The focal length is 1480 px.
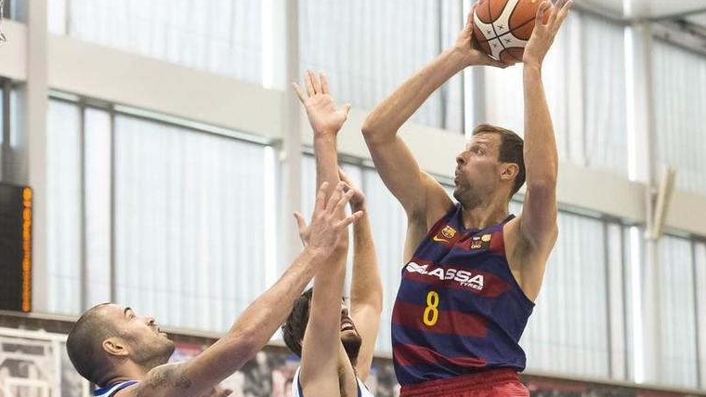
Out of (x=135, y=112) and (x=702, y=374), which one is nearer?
(x=135, y=112)

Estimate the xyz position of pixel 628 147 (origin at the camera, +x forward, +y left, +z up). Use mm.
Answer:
(21621, -4028, 747)

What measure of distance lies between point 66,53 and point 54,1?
57 centimetres

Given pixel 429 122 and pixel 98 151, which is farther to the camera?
pixel 429 122

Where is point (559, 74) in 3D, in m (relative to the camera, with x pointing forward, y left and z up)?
(20.39, -2.85, 1.70)

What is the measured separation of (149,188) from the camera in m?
15.0

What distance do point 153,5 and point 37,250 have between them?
3210mm

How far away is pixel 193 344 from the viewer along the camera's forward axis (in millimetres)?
14074

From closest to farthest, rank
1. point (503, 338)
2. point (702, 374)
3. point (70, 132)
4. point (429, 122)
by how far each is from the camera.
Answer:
point (503, 338) → point (70, 132) → point (429, 122) → point (702, 374)

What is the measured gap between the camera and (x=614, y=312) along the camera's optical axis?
68.4 feet

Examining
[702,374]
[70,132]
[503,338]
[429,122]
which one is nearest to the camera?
[503,338]

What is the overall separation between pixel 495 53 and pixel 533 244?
876mm

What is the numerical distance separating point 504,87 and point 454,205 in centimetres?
1325

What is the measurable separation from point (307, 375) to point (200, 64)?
10142 mm

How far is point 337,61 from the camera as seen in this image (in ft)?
56.5

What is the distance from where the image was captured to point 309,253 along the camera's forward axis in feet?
17.8

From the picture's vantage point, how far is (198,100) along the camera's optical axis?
15.4 metres

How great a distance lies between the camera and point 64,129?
14.3m

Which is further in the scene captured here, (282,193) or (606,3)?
(606,3)

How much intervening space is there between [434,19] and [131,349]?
12.8 meters

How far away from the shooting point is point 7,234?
12369mm

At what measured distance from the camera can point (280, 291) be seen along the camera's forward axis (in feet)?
17.9

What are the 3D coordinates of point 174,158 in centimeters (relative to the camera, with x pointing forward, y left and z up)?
(1532, 186, 42)
